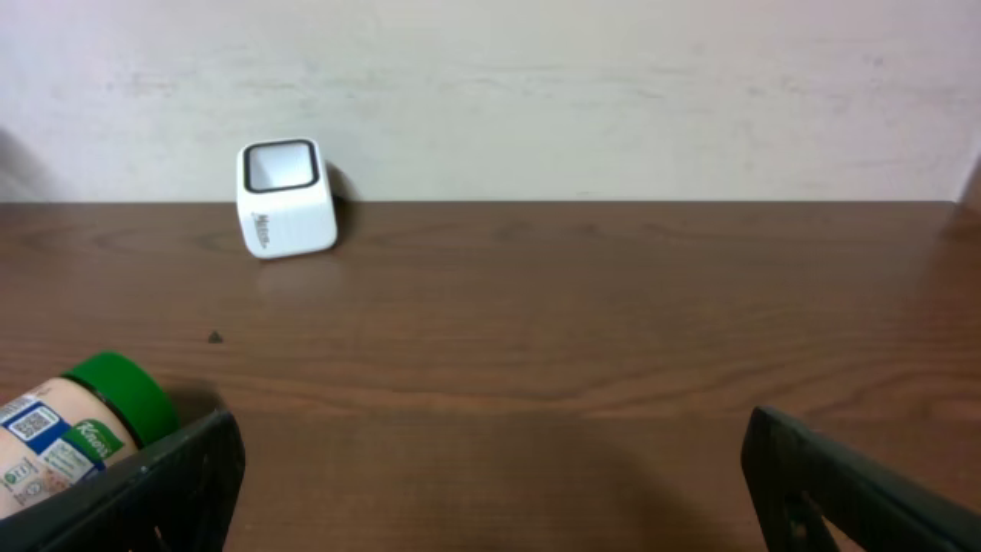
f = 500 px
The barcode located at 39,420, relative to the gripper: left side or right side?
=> left
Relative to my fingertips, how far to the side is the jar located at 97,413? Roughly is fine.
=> left by 19 cm
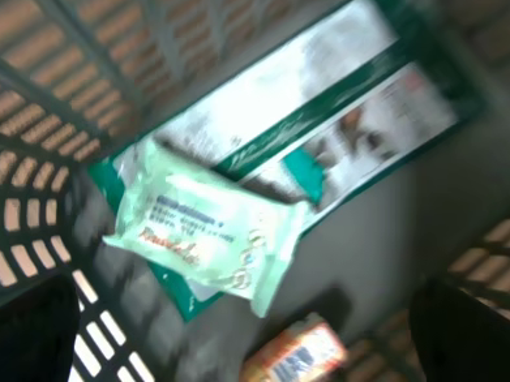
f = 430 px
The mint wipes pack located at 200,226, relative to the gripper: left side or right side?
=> left
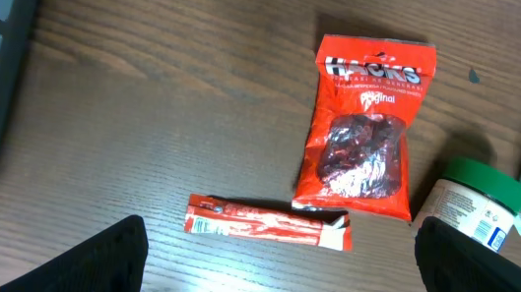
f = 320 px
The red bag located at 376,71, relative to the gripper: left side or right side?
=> right
